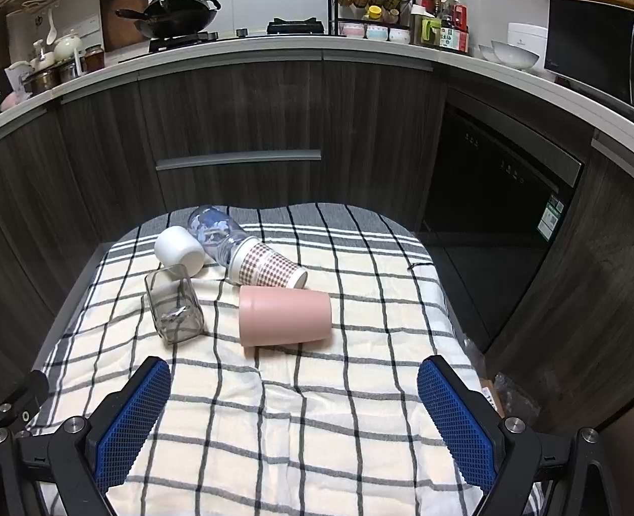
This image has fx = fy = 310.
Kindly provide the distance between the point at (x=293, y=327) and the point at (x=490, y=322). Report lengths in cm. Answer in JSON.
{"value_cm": 60.9}

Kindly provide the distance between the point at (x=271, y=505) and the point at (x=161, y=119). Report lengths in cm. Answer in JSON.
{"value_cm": 105.9}

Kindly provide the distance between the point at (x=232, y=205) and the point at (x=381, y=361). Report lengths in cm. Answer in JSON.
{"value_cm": 90.2}

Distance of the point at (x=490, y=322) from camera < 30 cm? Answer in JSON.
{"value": false}

